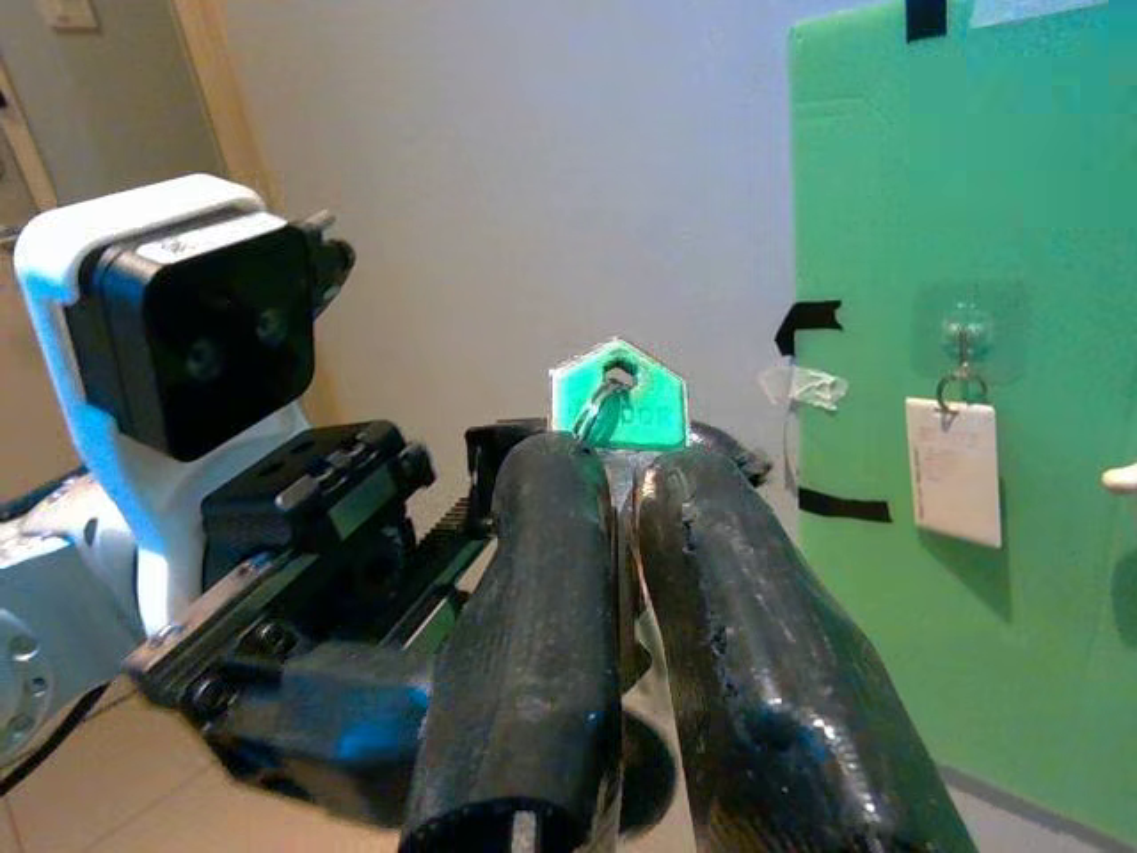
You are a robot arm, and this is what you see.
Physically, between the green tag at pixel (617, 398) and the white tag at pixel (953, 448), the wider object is the white tag.
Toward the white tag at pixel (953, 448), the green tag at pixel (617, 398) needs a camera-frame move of 18.4 cm to the right, 1.9 cm down and 24.7 cm forward.
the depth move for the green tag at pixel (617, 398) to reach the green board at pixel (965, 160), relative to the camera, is farther
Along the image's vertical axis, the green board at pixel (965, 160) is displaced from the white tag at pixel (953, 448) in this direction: up.
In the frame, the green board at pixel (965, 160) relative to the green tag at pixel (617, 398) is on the right.
